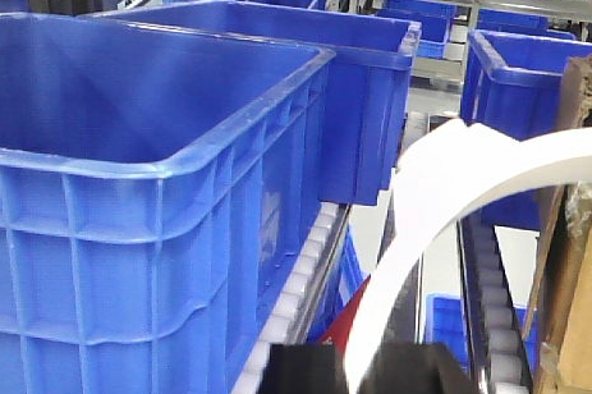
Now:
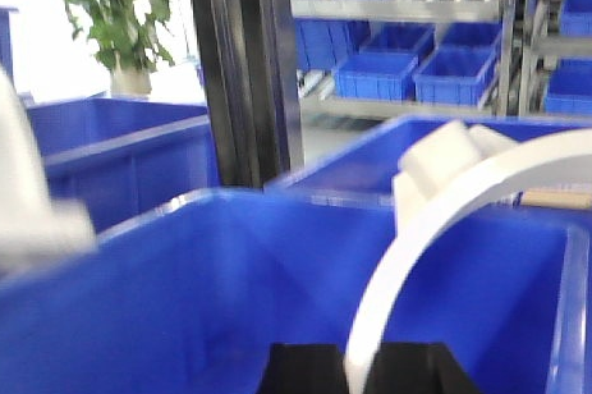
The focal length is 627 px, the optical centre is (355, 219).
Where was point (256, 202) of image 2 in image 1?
[69, 21]
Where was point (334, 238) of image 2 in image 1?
[139, 59]
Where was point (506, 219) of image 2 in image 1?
[279, 43]
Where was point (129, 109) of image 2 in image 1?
out of view
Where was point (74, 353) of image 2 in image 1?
out of view
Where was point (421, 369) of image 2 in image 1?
on the gripper
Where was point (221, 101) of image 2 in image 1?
out of view
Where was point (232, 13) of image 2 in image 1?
out of view
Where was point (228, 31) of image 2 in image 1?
out of view
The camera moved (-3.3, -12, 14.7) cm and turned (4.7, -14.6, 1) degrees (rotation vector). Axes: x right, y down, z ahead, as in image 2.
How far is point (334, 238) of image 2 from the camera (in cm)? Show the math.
Match in image 1: (139, 59)
Lens distortion: small
With the camera's turn undone = (139, 59) rotated by (-4.7, 14.6, -1) degrees = (307, 122)
Shift in y = 122 − 238 = -116 px
Pixels from centre = 122 − 219 = -97 px
Depth = (focal length × move down − pixels from centre × move ahead) / shift = (627 × (-12) − (-97) × 14.7) / (-116) = (-7524 − (-1425.9)) / (-116) = -6098.1 / (-116) = 52.6 cm
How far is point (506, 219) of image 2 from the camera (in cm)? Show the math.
Match in image 1: (279, 43)
Lens distortion: small
With the camera's turn undone = (279, 43) rotated by (-4.7, 14.6, -1) degrees = (437, 97)
Shift in y = 97 − 219 = -122 px
Pixels from centre = 97 − 219 = -122 px
Depth = (focal length × move down − pixels from centre × move ahead) / shift = (627 × (-12) − (-122) × 14.7) / (-122) = (-7524 − (-1793.4)) / (-122) = -5730.6 / (-122) = 47.0 cm
